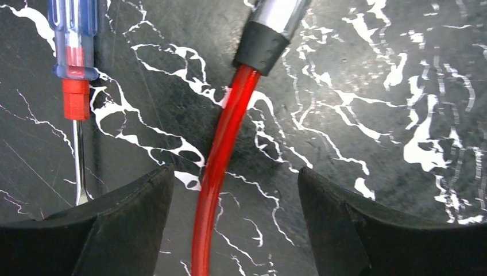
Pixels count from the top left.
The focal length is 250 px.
Left or right: which way must the jaws travel to line up with the screwdriver @ column 74, row 57? Return JSON. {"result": "left"}
What forward distance along the gripper's pointing direction separates the fingertips from the screwdriver @ column 74, row 57 (centimeters)? Return JSON. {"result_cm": 3.0}
